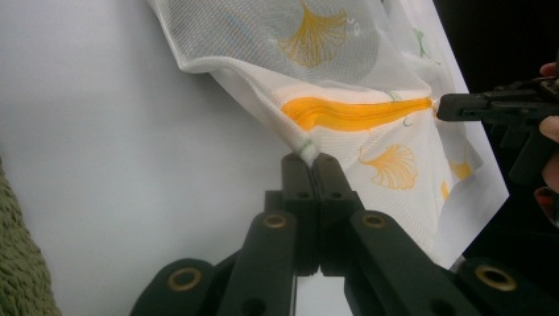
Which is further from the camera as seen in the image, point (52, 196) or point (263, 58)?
point (263, 58)

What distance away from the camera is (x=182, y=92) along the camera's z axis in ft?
0.596

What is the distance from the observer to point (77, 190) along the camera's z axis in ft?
0.467

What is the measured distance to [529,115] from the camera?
0.258 m

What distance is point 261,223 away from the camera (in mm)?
73

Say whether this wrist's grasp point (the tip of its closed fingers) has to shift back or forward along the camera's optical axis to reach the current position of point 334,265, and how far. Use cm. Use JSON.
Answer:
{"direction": "back", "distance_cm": 3.2}

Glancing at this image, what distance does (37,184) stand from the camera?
5.28 inches

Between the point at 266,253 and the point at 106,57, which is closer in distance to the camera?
the point at 266,253

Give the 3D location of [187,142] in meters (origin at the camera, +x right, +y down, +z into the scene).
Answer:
(-0.057, -0.010, 0.178)

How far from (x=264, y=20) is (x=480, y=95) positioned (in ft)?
0.785

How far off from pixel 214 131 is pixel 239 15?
2.99 inches

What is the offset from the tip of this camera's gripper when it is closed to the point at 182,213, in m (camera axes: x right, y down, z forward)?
(-0.067, 0.025, 0.055)

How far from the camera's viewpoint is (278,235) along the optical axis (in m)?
0.068

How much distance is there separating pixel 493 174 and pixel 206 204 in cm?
45.3

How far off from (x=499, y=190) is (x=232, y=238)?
44.6cm

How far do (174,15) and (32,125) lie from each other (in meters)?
0.095

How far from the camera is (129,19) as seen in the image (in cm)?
17.2

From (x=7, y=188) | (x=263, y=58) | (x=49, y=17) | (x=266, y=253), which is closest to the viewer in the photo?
(x=266, y=253)

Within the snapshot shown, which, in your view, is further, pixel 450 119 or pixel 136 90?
pixel 450 119

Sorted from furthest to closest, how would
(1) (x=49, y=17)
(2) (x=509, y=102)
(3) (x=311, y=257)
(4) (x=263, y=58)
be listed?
(2) (x=509, y=102) → (4) (x=263, y=58) → (1) (x=49, y=17) → (3) (x=311, y=257)

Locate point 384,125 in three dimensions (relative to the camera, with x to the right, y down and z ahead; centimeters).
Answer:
(8.0, -2.5, 21.8)

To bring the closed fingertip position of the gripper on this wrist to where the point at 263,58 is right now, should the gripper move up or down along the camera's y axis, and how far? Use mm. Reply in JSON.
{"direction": "up", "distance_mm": 76}

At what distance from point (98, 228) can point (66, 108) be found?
6.4 cm

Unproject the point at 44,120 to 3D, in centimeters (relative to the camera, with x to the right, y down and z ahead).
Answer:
(-11.7, -1.9, 14.0)

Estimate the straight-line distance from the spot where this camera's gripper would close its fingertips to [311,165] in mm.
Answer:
6

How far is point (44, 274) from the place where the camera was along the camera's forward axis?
126mm

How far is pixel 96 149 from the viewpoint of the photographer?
150 mm
